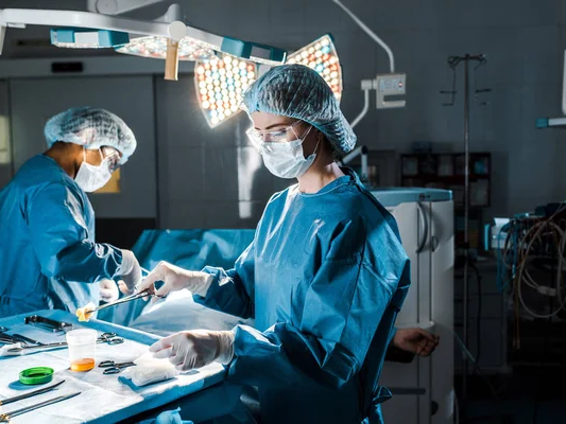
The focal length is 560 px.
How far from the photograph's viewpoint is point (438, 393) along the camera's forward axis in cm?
246

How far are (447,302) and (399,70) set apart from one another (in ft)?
7.03

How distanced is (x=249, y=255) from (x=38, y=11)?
891 mm

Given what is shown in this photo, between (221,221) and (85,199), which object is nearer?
(85,199)

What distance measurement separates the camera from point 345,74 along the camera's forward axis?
405 centimetres

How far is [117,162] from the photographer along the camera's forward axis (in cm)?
243

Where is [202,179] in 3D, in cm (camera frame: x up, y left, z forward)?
(24, 60, 414)

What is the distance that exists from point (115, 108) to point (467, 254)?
2679 mm

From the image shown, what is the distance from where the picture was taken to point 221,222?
13.6ft

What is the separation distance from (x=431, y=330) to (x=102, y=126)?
1.62 metres

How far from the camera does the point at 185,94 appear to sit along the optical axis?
4089 millimetres

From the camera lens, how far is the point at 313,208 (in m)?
1.40

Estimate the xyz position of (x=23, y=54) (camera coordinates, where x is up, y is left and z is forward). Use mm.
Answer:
(1178, 1936, 4147)

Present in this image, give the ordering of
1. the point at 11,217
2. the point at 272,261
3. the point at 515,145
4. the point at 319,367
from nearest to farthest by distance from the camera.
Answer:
the point at 319,367 < the point at 272,261 < the point at 11,217 < the point at 515,145

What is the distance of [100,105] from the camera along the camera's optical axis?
4.08 meters

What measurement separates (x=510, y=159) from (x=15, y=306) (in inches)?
132

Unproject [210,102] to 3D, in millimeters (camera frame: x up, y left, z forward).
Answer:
(473, 311, 2394)

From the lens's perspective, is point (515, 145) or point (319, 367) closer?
point (319, 367)

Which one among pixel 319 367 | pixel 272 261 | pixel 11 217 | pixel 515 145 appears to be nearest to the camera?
pixel 319 367

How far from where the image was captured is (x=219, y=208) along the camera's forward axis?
13.6ft

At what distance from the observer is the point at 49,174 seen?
2066 mm

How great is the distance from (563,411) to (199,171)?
284 centimetres
